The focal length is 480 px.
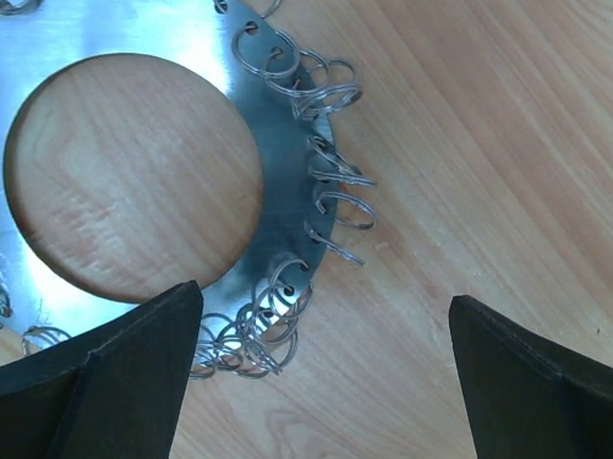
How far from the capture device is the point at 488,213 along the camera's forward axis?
0.601ft

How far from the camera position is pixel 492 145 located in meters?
0.18

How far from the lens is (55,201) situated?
17.1 centimetres

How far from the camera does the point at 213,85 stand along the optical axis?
0.546ft

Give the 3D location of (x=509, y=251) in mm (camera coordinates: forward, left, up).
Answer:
(187, -81, -9)

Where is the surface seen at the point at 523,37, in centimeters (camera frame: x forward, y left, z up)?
(17.0, -7.8, 6.9)

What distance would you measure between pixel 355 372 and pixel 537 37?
145mm

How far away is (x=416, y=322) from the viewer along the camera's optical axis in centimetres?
19.1

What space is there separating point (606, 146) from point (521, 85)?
43mm

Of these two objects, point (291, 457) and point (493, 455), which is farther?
point (291, 457)

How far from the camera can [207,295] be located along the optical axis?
18.0cm

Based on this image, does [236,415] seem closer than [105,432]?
No

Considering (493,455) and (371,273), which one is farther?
(371,273)

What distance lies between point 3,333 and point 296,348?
110mm

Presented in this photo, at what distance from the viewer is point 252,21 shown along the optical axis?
161 millimetres

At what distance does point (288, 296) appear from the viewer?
0.18 metres

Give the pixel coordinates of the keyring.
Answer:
(280, 165)

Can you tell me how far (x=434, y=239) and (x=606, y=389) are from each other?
11.2 cm
